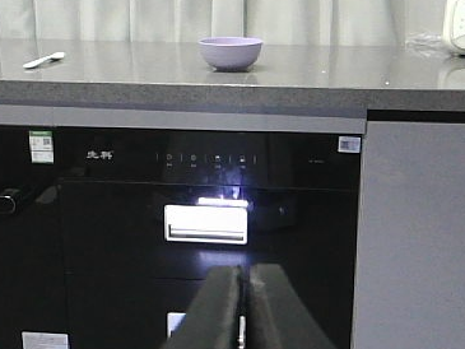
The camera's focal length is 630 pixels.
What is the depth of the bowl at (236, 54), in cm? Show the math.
Real size ≈ 11.1 cm
Edges: (201, 54), (257, 54)
Apparent size = 257 − 201 = 56 px
Depth = focal length × real size / apparent size = 630 × 11.1 / 56 = 124.9 cm
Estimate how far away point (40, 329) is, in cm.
134.5
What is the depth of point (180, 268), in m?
1.275
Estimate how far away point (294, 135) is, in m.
1.173
